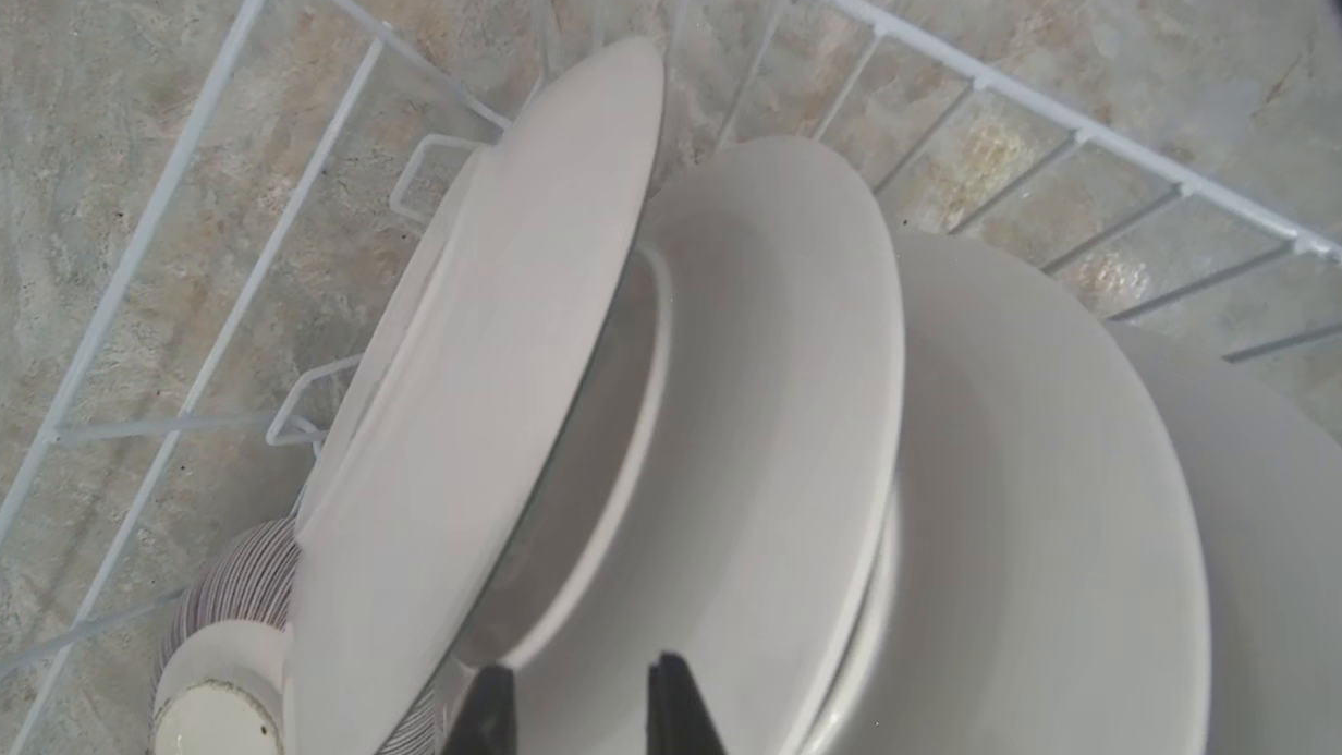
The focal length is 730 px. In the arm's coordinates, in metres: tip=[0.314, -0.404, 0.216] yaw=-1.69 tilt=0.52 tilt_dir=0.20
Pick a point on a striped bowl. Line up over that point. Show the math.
Striped bowl: at (236, 732)
Where the gripper would land: (607, 562)
Error right in the picture ≈ -0.126 m
Error up in the picture ≈ -0.077 m
Picture right, in the arm's axes = (cos(yaw), sin(yaw)) = (cos(-1.69), sin(-1.69)) = (-0.119, -0.993)
Picture up, in the arm's axes = (-sin(yaw), cos(yaw)) = (0.993, -0.119)
Move = error right * picture right + error up * picture up = -0.126 * (-0.119, -0.993) + (-0.077) * (0.993, -0.119) = (-0.061, 0.134) m
New position = tip + move = (0.314, -0.404) + (-0.061, 0.134) = (0.253, -0.270) m
Length of the move = sqrt((-0.061)^2 + 0.134^2) = 0.147 m
Lined up to begin with (within 0.02 m)? 0.147 >= 0.02, so no
